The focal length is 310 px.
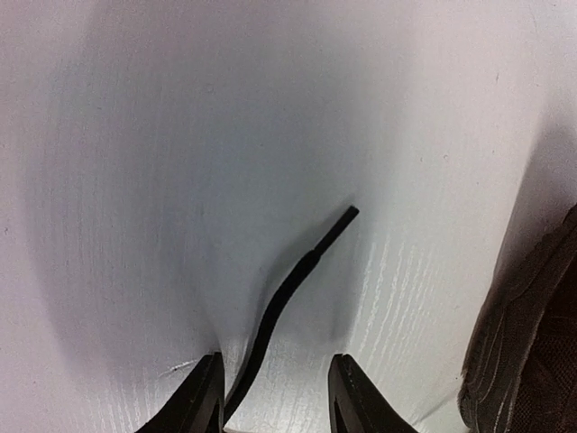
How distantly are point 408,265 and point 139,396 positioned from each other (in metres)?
0.110

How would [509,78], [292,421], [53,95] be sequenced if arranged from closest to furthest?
[53,95]
[509,78]
[292,421]

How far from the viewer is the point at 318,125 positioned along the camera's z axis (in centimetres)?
8.1

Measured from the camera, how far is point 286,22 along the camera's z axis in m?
0.073

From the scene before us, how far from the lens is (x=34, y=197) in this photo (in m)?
0.071

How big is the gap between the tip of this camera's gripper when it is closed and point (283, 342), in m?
0.008

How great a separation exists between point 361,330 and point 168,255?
0.070 m

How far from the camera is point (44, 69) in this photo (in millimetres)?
63

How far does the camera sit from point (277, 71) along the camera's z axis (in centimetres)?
7.6

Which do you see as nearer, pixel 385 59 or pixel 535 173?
pixel 385 59

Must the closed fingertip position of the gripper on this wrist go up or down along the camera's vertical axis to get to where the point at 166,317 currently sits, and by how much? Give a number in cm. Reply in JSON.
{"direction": "up", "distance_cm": 1.9}

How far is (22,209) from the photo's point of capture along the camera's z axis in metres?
0.071

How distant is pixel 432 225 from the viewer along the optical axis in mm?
96

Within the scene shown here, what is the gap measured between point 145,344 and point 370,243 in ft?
0.264

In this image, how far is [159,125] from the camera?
74mm

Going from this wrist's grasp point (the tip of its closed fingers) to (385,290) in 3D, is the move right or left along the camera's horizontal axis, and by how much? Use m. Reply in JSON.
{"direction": "right", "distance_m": 0.035}

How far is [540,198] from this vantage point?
0.344 feet

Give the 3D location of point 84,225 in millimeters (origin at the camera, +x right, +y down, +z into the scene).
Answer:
(-57, 4, 76)

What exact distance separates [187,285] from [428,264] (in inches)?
3.19

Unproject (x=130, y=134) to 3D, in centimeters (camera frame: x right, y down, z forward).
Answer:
(-4.0, -2.0, 7.3)

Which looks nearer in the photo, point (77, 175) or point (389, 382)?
point (77, 175)

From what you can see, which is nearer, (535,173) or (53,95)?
(53,95)

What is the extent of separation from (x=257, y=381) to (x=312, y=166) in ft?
0.253

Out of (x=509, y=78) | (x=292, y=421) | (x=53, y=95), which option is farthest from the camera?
(x=292, y=421)

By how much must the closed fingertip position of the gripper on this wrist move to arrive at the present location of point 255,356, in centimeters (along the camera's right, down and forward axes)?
(-0.9, -0.3, 0.2)

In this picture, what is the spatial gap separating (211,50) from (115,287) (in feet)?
0.240

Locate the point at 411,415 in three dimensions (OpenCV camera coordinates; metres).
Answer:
(0.067, 0.105, 0.124)
